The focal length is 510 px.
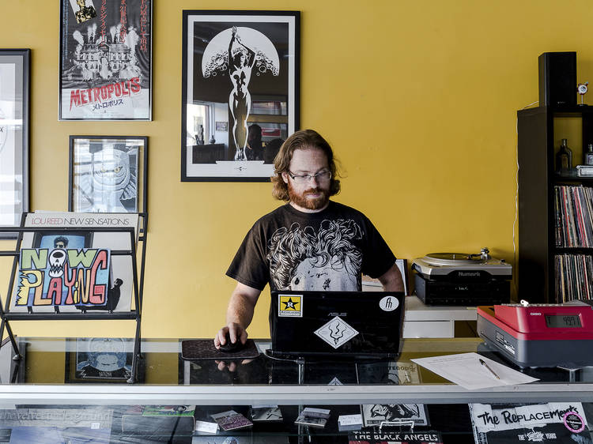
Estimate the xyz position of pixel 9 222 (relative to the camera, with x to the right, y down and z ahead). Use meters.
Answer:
(-1.74, 0.00, 3.06)

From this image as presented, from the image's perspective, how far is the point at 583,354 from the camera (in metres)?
1.26

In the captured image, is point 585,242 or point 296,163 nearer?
point 296,163

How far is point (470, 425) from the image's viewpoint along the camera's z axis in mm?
1213

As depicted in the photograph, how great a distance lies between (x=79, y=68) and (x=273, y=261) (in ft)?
6.51

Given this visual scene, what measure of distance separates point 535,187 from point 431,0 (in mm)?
1301

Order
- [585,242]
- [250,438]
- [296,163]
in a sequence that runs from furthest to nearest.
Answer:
[585,242], [296,163], [250,438]

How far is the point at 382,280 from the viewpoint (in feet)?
6.75

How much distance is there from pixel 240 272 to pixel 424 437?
38.6 inches

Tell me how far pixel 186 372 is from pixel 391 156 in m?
2.21

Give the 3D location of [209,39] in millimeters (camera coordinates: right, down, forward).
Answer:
(-532, -1110, 3078)

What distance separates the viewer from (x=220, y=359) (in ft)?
4.42

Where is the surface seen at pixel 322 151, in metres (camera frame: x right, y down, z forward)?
(0.10, -0.28, 2.00)

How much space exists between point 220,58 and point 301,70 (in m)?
0.50

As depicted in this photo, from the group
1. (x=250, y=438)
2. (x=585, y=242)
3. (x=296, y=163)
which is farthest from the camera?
(x=585, y=242)

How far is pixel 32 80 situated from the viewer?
308 centimetres

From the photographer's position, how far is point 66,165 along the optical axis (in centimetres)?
308

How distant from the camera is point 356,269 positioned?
192 cm

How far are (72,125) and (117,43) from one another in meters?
0.57

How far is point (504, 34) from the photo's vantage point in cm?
312

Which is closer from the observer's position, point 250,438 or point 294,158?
point 250,438

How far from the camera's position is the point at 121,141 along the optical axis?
3.07 meters
